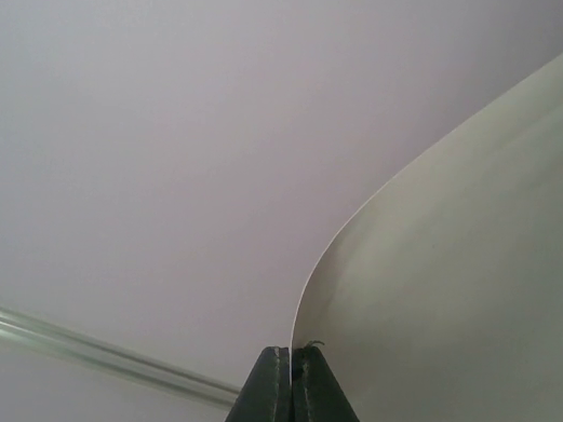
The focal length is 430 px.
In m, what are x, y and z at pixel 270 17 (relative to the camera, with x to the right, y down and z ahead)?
(-0.013, -0.229, 0.506)

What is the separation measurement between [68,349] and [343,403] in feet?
2.101

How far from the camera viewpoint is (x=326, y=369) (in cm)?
7.8

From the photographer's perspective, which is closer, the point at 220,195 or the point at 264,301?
the point at 220,195

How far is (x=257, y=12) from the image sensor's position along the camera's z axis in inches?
19.80

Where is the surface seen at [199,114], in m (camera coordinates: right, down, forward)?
(-0.102, -0.119, 0.533)

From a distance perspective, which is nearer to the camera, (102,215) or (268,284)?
(102,215)

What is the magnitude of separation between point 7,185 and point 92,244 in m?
0.124

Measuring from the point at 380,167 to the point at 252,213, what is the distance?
0.189 m

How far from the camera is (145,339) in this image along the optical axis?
62.9cm

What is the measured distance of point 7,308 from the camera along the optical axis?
1.922 feet

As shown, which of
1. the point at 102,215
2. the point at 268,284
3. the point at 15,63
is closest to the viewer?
the point at 15,63

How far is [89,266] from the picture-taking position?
0.580 metres

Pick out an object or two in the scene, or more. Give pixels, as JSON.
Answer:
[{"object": "sheet", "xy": [486, 283]}]

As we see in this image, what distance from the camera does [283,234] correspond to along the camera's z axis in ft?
1.977

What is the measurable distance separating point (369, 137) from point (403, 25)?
0.144 metres

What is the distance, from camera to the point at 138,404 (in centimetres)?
58.6

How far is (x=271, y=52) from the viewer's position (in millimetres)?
519
